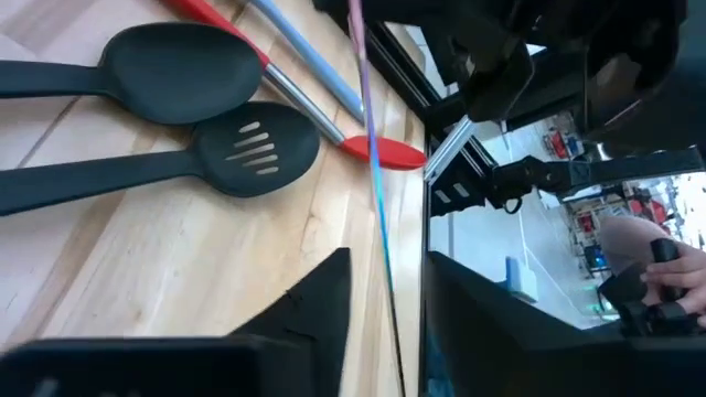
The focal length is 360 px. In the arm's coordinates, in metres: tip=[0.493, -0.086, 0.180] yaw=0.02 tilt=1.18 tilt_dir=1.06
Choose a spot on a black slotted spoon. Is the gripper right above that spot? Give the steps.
Black slotted spoon: at (248, 156)
Where the gripper would land: (152, 337)
Gap right in the picture ≈ 0.021 m
Gap up in the picture ≈ 0.129 m
Picture right, in the arm's axes = (cos(yaw), sin(yaw)) = (cos(0.02), sin(0.02)) = (1.000, 0.020)
Picture up, in the arm's axes = (-sin(yaw), cos(yaw)) = (-0.020, 1.000)
Move = gap right × picture right + gap up × picture up = 0.021 × (1.000, 0.020) + 0.129 × (-0.020, 1.000) = (0.018, 0.129) m
Target = tip + move = (0.493, -0.086) + (0.018, 0.129) = (0.511, 0.043) m
Distance to move = √(0.018² + 0.129²) = 0.130 m
Lined up (within 0.02 m)? 0.130 ≥ 0.02, so no
